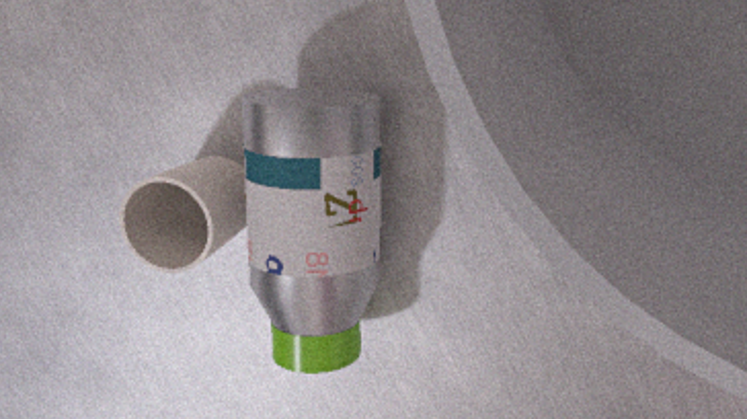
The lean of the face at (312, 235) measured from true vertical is 72 degrees.
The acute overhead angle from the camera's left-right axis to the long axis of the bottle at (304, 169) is 90 degrees.
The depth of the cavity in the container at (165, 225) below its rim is 35 mm.
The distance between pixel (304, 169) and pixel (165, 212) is 72 mm.
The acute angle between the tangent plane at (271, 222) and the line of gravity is 72 degrees.
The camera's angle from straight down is 22 degrees.
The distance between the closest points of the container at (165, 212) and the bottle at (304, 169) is 6 mm.
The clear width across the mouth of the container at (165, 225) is 29 mm.
